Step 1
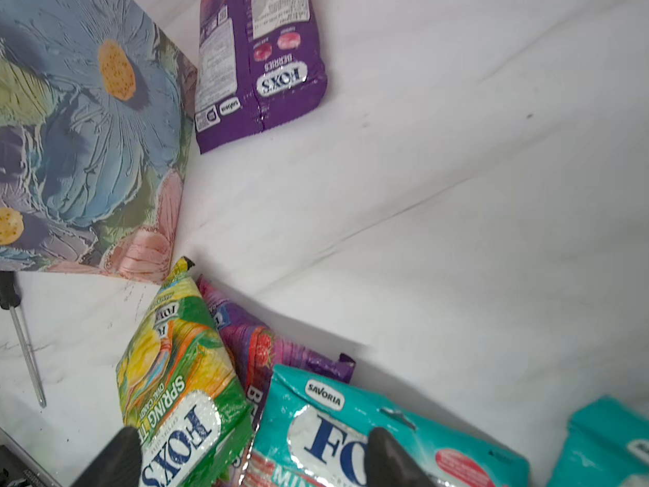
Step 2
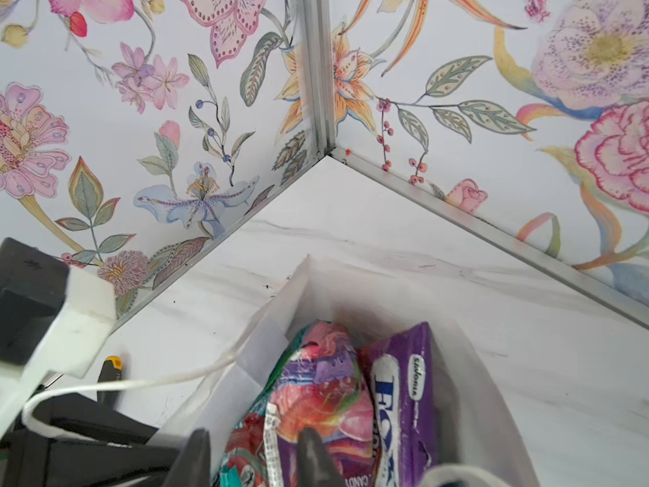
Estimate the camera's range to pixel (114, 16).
13.9 in
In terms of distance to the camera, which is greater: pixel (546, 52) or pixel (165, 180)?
Pixel (165, 180)
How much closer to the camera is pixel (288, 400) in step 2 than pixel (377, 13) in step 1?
3.6 in
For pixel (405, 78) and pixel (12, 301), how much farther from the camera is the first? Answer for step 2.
17.6 in
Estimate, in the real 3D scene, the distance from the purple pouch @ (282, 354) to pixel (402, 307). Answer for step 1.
3.2 in
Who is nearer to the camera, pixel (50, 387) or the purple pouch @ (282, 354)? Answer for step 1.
The purple pouch @ (282, 354)
